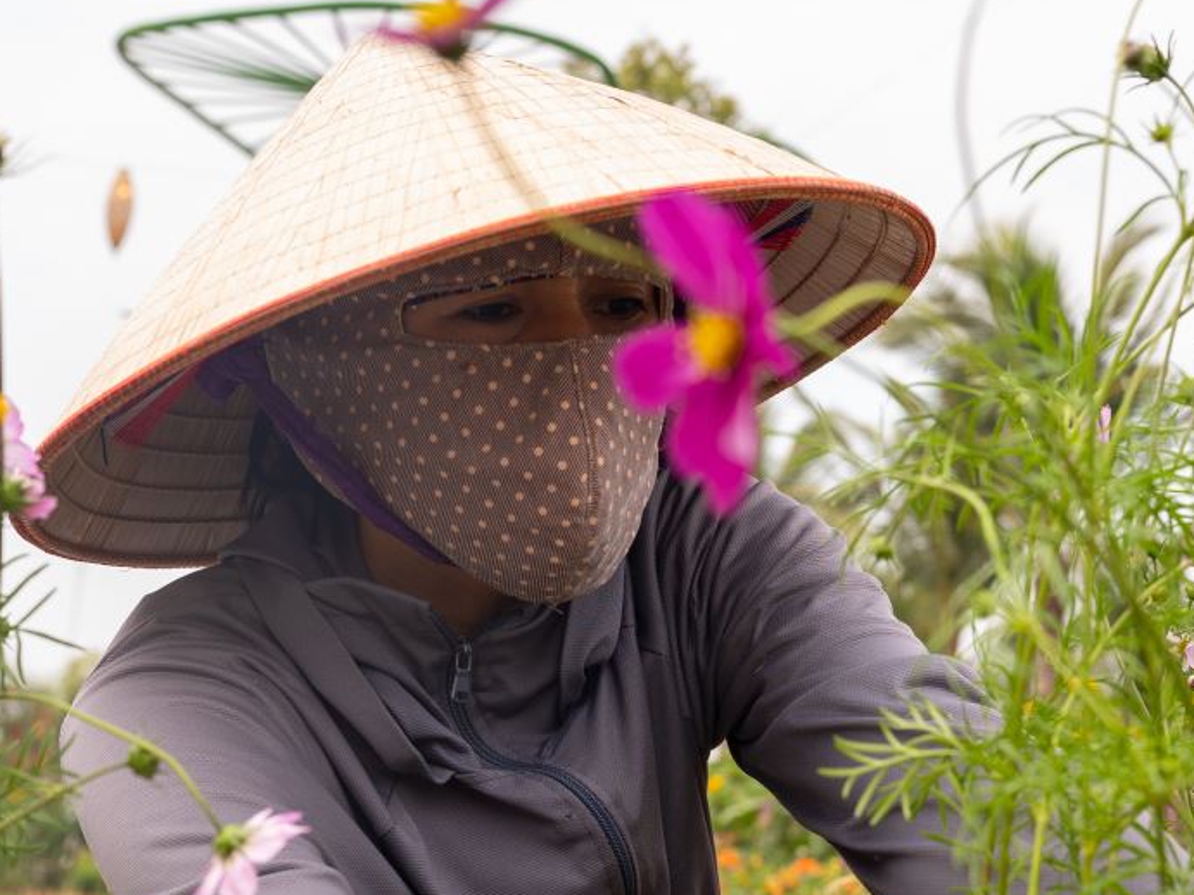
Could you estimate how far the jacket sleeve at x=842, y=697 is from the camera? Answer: 125.5 centimeters
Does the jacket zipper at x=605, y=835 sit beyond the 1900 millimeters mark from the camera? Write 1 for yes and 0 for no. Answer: 0
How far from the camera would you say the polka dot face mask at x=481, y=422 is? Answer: 116.0 centimeters
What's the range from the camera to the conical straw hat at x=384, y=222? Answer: 110.3 centimeters
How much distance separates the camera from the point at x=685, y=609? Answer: 133.5 centimeters
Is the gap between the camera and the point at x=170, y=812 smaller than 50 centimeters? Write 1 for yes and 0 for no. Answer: 0
